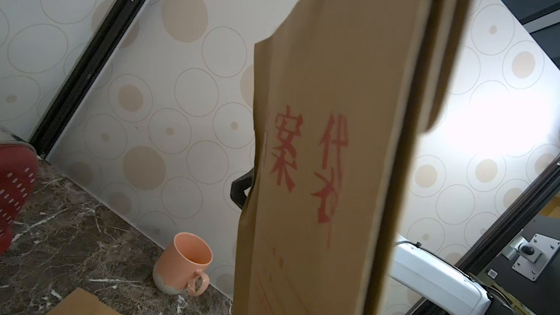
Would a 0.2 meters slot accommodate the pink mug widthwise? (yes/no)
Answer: Yes.
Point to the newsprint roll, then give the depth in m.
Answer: I can't answer that: there isn't a newsprint roll in the photo.
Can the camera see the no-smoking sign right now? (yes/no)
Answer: No.
